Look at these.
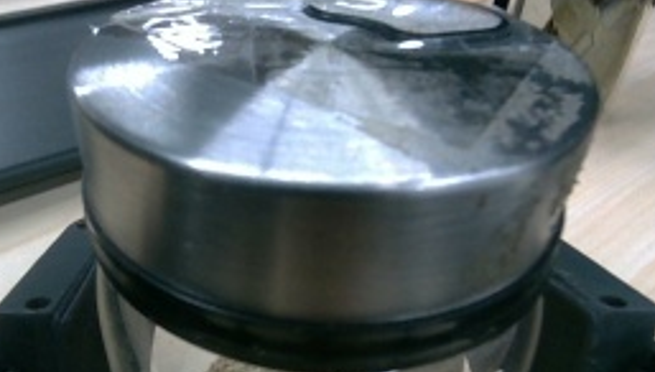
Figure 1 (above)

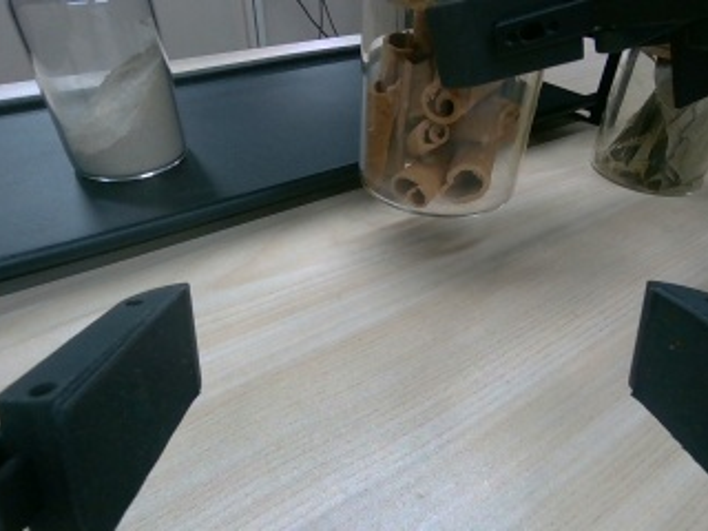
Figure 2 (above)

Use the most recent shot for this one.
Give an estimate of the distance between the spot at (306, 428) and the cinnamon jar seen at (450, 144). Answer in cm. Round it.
~11 cm
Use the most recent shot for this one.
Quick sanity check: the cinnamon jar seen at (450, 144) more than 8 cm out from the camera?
yes
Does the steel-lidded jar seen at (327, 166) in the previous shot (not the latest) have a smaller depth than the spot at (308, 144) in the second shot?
yes
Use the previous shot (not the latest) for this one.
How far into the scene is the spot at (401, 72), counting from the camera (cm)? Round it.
~6 cm
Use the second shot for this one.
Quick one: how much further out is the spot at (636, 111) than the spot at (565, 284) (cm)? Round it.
~5 cm
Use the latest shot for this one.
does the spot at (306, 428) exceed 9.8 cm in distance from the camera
yes
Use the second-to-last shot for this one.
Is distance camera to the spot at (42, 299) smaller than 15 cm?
yes
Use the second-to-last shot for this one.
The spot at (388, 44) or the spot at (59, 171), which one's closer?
the spot at (388, 44)
